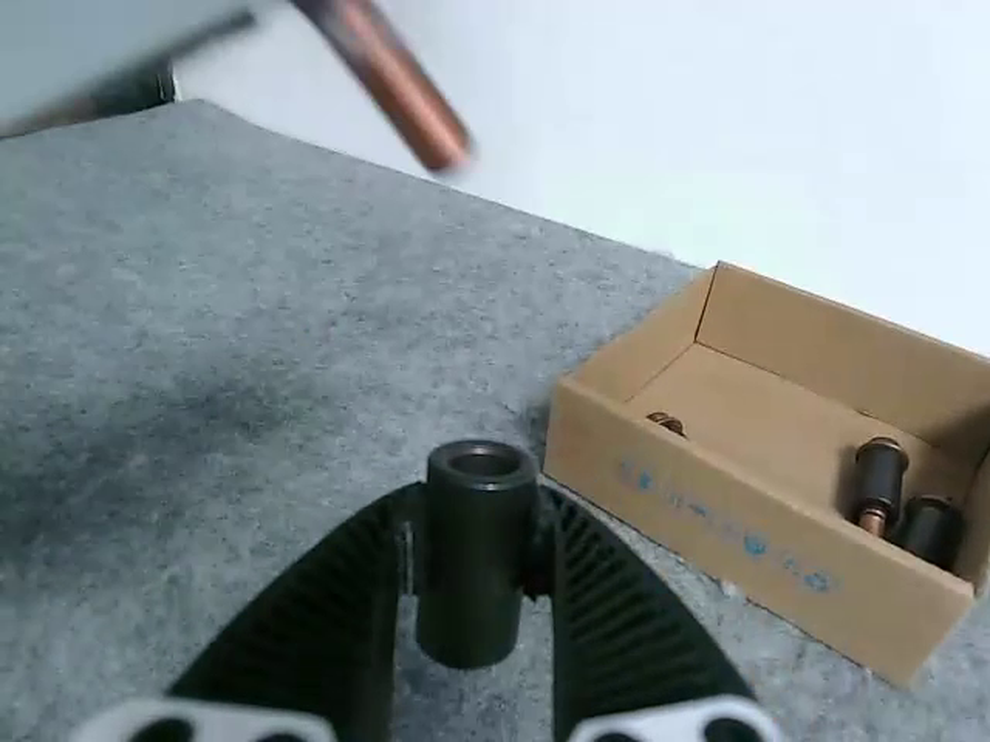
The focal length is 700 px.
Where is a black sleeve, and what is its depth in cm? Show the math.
Pixel: (477, 534)
Endpoints: (477, 439), (477, 668)
Size in the image = 668 - 439 = 229 px
Real size: about 4.1 cm
Distance from the camera = focal length * real size / size in the image = 700 * 4.1 / 229 = 12.5 cm
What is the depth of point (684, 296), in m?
0.346
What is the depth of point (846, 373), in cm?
34.9
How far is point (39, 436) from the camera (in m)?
0.291
